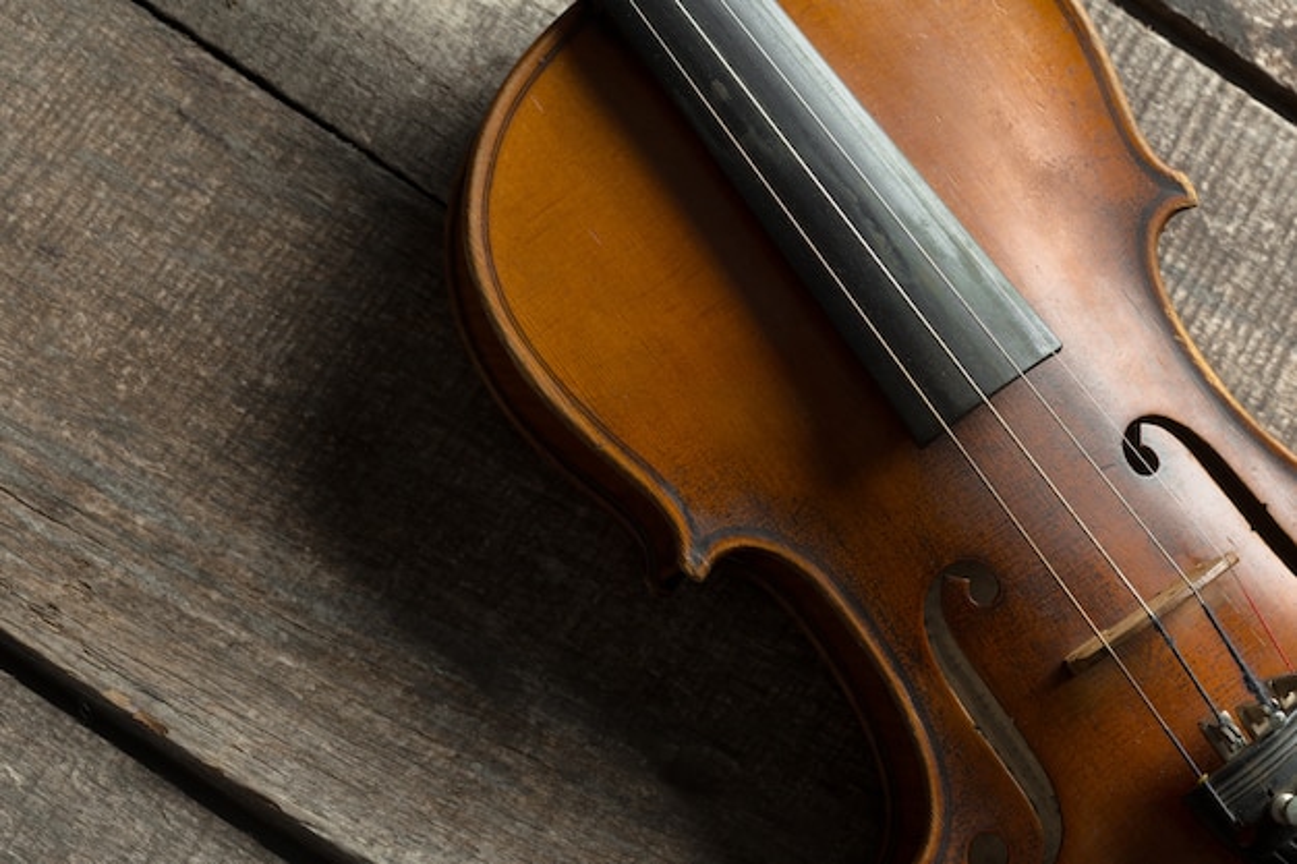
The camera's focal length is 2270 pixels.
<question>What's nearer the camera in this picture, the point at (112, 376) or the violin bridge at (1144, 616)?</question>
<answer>violin bridge at (1144, 616)</answer>
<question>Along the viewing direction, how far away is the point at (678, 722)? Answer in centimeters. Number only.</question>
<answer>55.6</answer>
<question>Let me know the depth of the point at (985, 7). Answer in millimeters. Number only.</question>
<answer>515</answer>
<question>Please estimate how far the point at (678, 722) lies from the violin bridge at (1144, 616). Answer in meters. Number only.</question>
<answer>0.128</answer>
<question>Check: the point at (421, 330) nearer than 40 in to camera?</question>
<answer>yes</answer>
